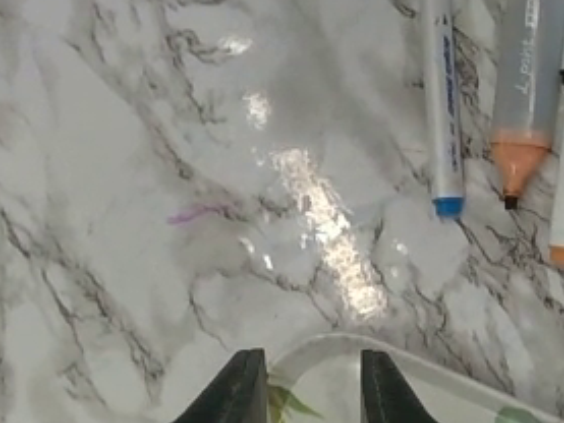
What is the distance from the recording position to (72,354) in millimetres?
402

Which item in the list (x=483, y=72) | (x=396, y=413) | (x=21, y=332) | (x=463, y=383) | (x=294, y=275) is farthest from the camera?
(x=21, y=332)

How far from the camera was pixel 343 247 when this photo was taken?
346 millimetres

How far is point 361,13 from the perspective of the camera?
13.72 inches

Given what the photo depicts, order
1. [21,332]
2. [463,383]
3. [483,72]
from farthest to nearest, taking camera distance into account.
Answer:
[21,332] → [483,72] → [463,383]

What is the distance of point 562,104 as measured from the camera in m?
0.31

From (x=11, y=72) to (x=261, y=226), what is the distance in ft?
0.54

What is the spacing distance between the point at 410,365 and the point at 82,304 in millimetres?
170

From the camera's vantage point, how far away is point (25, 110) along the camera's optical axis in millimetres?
422

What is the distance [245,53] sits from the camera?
1.217 ft

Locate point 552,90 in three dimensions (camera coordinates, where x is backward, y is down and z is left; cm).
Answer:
(-30.3, -4.6, -10.4)

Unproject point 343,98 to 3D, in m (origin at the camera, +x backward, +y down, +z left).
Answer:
(-0.350, -0.049, -0.027)

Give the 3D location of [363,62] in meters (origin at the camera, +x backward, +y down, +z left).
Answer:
(-0.347, -0.064, -0.035)

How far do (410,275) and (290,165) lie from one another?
0.241ft

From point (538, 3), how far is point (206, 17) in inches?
6.03

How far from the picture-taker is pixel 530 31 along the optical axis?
304 mm

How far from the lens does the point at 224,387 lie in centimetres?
12.3

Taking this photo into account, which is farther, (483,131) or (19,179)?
(19,179)

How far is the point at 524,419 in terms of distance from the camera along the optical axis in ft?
1.00

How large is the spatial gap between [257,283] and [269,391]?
49 millimetres

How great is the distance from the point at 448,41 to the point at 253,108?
0.307 ft

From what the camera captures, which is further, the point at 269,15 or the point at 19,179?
the point at 19,179

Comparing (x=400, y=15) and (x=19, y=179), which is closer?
(x=400, y=15)
